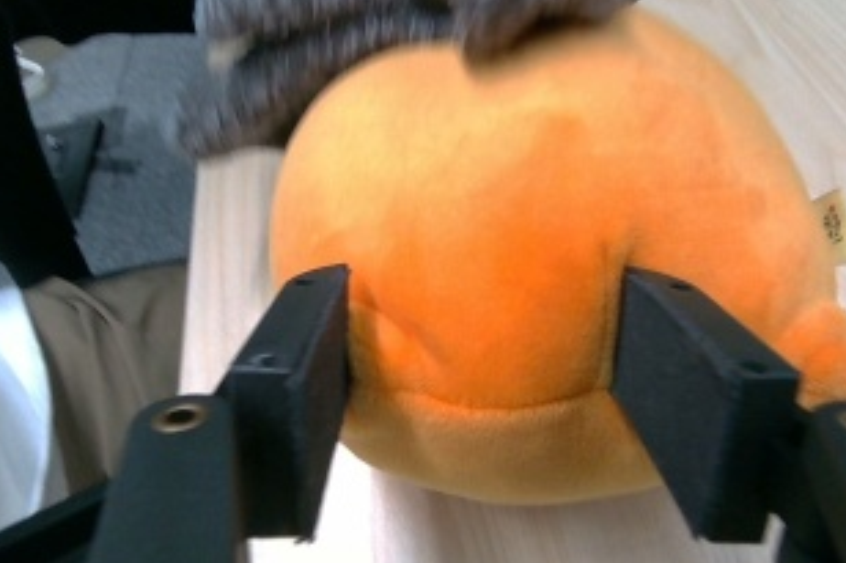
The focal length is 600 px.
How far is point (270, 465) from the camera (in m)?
0.069
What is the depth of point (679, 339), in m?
0.075
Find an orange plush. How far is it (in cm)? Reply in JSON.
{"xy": [556, 163], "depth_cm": 8.8}
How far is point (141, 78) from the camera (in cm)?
145.0
